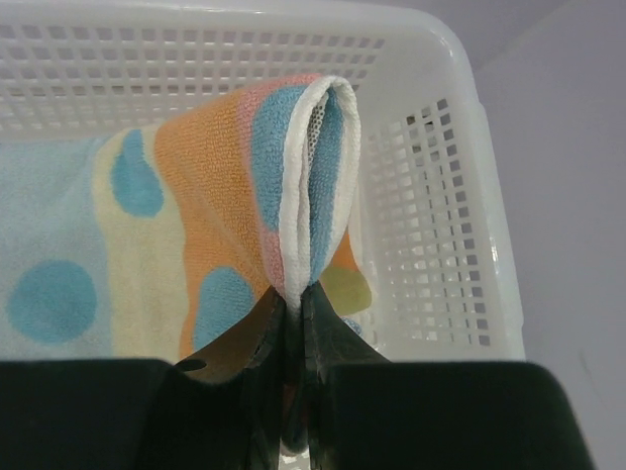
How much more depth does the spot at pixel x=559, y=359 have than the spot at pixel x=248, y=293? (in mm) Answer in a sentence.
Answer: The spot at pixel x=559, y=359 sits deeper in the scene than the spot at pixel x=248, y=293, by 157 millimetres.
Distance of the spot at pixel x=559, y=229 from the lens? (in mm) Answer in a sentence.
Answer: From the look of it, the spot at pixel x=559, y=229 is 299 millimetres from the camera.
Which one is closer to the lens, the spot at pixel x=615, y=206 or the spot at pixel x=215, y=389, in this image? Answer in a sentence.
Answer: The nearer to the camera, of the spot at pixel x=615, y=206 and the spot at pixel x=215, y=389, is the spot at pixel x=215, y=389.
Report the depth value at the spot at pixel x=175, y=357. (in mm) Answer in a sentence.
Answer: In this image, the depth of the spot at pixel x=175, y=357 is roughly 216 millimetres.
What distance separates the spot at pixel x=377, y=293 from the camera? (in mm) Answer in a sentence.
Answer: Along the camera's viewing axis, the spot at pixel x=377, y=293 is 311 millimetres out.
Next, the distance between the spot at pixel x=559, y=359 and the spot at pixel x=559, y=229. (in mm) Answer in a sentence.
Answer: The direct distance between the spot at pixel x=559, y=359 and the spot at pixel x=559, y=229 works out to 103 millimetres.
